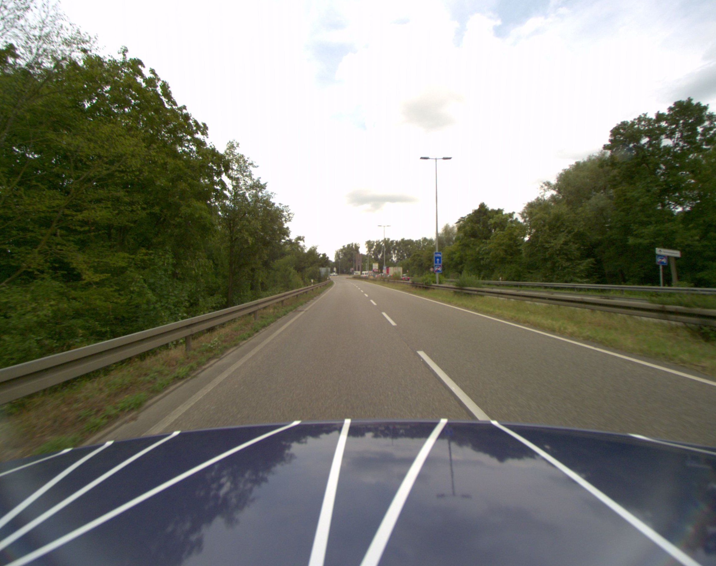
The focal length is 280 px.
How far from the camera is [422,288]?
24010 millimetres

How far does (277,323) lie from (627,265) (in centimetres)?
3685

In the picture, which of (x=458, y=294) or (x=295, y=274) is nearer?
(x=458, y=294)

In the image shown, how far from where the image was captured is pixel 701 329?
206 inches

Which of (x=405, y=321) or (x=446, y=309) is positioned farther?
(x=446, y=309)

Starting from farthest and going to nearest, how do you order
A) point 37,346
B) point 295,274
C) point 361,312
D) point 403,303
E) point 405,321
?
point 295,274 → point 403,303 → point 361,312 → point 405,321 → point 37,346

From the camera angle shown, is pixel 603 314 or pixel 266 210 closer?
pixel 603 314

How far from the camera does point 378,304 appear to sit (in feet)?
49.1

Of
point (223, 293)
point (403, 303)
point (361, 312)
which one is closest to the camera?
point (361, 312)

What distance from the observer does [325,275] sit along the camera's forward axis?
235 feet

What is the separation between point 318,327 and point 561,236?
31.5 metres

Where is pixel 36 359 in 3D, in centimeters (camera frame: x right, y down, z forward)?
(-638, 152, 544)

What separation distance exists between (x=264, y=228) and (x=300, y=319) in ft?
27.7

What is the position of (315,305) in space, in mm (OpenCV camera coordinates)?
(-2473, 1269, 16209)

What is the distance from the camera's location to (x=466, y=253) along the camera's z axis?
61.4 meters

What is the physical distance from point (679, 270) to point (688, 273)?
866 mm

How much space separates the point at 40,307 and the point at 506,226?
50.9m

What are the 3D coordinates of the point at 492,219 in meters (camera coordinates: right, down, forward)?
(21.81, -10.29, 46.87)

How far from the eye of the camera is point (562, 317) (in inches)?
332

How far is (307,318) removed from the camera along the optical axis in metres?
11.2

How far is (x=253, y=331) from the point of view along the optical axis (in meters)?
8.28

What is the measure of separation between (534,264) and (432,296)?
1224 inches

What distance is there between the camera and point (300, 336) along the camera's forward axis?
7.96 metres
